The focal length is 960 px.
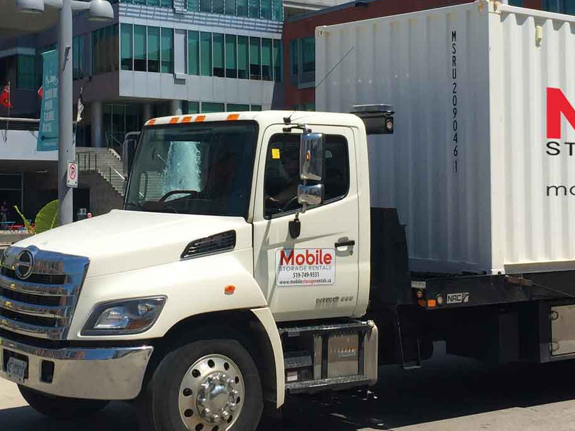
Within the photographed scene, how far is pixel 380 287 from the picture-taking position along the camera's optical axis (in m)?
8.43

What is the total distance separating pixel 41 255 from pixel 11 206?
49.4 m

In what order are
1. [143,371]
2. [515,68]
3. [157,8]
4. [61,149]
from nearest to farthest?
1. [143,371]
2. [515,68]
3. [61,149]
4. [157,8]

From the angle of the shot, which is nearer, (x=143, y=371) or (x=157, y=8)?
(x=143, y=371)

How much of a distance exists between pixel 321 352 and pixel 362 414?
5.30 ft

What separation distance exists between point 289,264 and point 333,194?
746 millimetres

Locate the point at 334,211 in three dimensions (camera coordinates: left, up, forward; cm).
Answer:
(-39, 3, 797)

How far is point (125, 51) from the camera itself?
2155 inches

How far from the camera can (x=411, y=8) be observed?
5313 cm

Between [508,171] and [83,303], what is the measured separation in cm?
410

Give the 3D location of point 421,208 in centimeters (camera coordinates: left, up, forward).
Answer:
(-127, 7, 914)

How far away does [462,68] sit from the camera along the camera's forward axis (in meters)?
8.78

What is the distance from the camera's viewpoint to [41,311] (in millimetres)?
7074

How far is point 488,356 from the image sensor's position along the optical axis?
359 inches

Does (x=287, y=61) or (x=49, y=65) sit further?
(x=287, y=61)

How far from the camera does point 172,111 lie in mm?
59162

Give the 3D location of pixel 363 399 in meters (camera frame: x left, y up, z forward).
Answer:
(-0.75, -1.82, 9.60)

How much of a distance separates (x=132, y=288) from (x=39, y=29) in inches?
1944

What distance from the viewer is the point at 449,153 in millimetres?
8892

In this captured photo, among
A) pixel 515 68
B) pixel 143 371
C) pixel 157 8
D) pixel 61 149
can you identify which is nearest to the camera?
pixel 143 371

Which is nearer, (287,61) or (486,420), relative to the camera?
(486,420)

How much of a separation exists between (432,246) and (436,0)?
149 feet

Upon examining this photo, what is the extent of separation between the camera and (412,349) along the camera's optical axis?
343 inches
